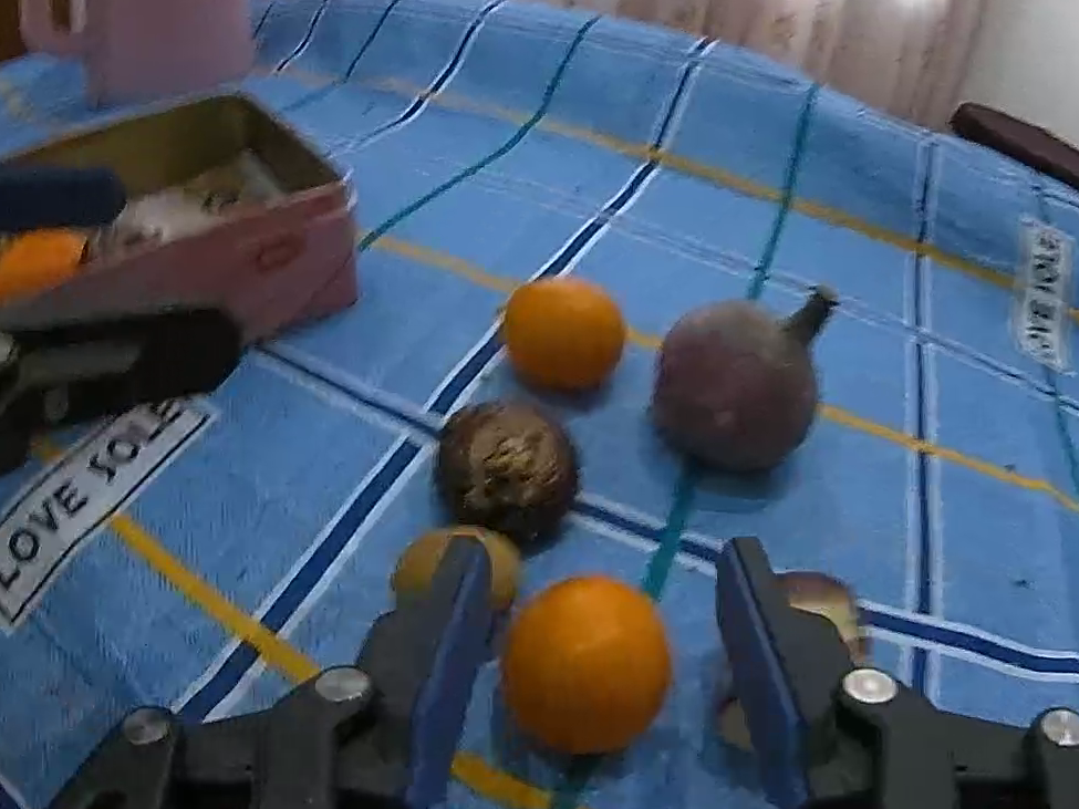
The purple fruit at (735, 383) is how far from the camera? Seen from the camera, the purple fruit at (735, 383) lies at a depth of 0.179 m.
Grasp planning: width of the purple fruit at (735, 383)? In reality, the purple fruit at (735, 383) is 0.045 m wide.
